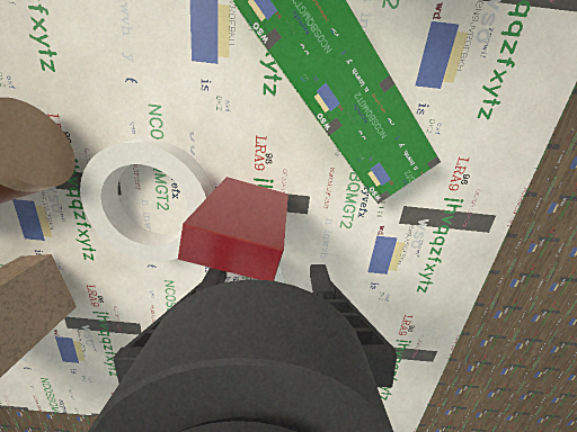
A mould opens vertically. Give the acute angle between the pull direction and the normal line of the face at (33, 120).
about 90°
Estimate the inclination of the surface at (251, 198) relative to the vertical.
about 0°
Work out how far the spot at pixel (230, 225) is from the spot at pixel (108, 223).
about 148 mm
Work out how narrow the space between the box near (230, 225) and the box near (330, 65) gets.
about 59 mm
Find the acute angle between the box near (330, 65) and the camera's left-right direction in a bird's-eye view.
about 51°
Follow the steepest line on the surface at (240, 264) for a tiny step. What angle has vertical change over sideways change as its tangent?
about 0°
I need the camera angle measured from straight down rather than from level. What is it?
about 23°
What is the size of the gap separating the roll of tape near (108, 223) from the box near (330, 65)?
about 105 mm
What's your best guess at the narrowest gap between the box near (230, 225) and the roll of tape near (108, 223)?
about 6 mm
